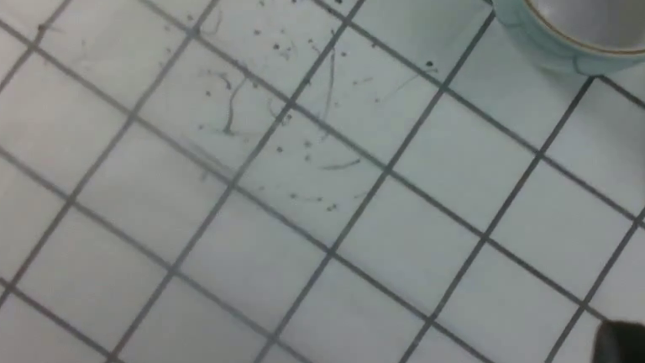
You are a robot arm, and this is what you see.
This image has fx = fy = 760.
Question: Report the depth value at the spot at pixel [285, 45]. Measure in inches. Number only.
Answer: 12.3

Question: depth of the spot at pixel [56, 171]
Measure in inches. Number only.
Answer: 12.4

Question: Range to the spot at pixel [68, 123], in inches? Number only.
Answer: 12.4

Question: distance camera the spot at pixel [443, 228]
Measure in inches. Number only.
Answer: 12.0

Question: Estimate depth: the spot at pixel [143, 34]. Measure in inches. Number only.
Answer: 12.5

